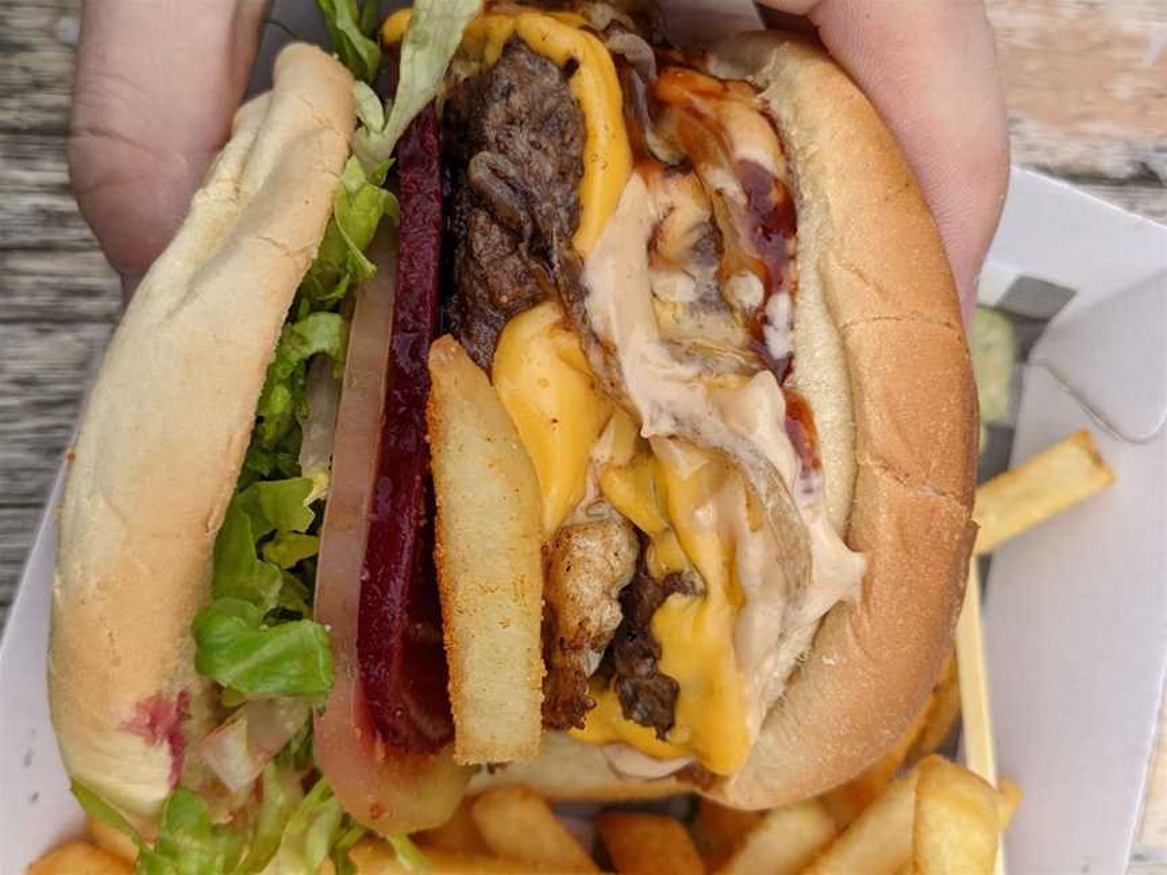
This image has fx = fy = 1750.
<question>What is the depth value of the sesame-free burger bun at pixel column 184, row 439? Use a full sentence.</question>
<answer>In this image, the depth of the sesame-free burger bun at pixel column 184, row 439 is roughly 22.0cm.</answer>
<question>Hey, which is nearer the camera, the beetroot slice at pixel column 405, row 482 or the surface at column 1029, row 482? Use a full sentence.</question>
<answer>Between the beetroot slice at pixel column 405, row 482 and the surface at column 1029, row 482, the one more in the foreground is the beetroot slice at pixel column 405, row 482.</answer>
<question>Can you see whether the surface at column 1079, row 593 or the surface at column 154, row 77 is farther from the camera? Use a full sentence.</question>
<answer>Ranking the surface at column 1079, row 593 and the surface at column 154, row 77 by depth, the farther comes out as the surface at column 1079, row 593.</answer>
